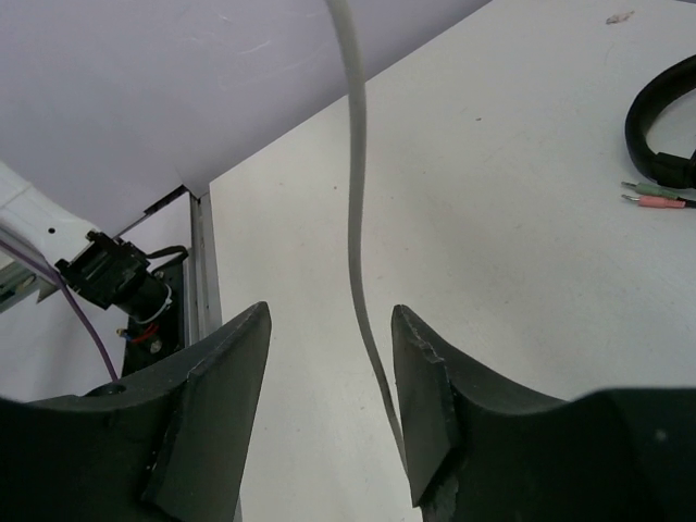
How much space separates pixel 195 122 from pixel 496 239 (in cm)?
60.0

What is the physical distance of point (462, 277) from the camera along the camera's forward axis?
0.417m

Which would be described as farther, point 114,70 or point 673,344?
point 114,70

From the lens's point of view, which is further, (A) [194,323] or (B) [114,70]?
(B) [114,70]

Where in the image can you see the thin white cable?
[353, 218]

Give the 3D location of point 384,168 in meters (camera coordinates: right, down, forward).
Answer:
(0.050, -0.137, 0.588)

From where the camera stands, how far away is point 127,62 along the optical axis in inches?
26.92

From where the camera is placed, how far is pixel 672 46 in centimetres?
48.1

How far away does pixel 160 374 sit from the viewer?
0.278ft

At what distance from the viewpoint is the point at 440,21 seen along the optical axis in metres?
0.782

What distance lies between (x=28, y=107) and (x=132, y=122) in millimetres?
150

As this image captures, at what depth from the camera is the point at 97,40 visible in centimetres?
65.3

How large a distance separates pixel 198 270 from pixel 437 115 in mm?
424

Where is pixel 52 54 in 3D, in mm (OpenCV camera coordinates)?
(-456, -327, 649)

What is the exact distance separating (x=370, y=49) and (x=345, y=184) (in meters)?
0.333

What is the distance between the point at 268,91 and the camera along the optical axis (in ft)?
2.546

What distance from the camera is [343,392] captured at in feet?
1.304

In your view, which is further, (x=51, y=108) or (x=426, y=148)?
(x=51, y=108)
